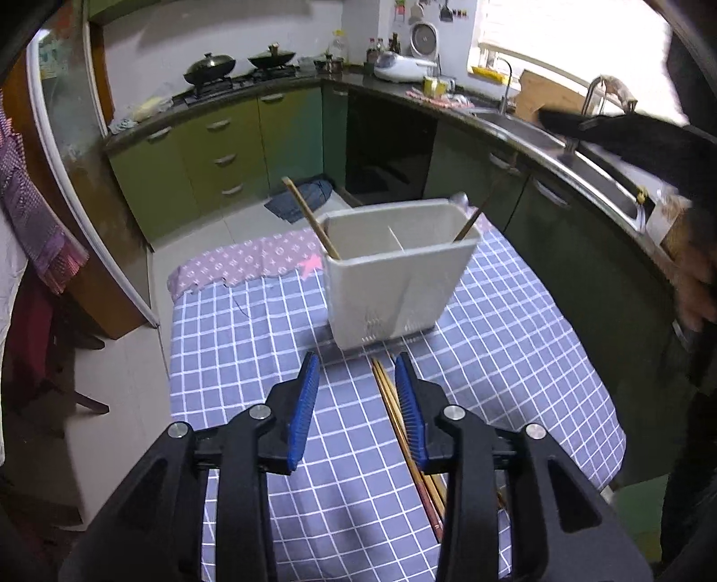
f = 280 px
Input: Is the spot at column 381, row 89 at a shallower depth than the spot at column 378, row 400? (Y/N)
Output: N
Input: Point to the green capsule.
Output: This image doesn't seem to have a green capsule in it.
Input: Can you tell me which is farther away, the spot at column 349, row 90 or the checked worktop at column 251, row 340?
Output: The spot at column 349, row 90
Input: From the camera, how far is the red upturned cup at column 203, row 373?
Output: This photo doesn't show any red upturned cup.
Input: Give me the depth of the white holder at column 395, row 278.
Output: 23.6 centimeters
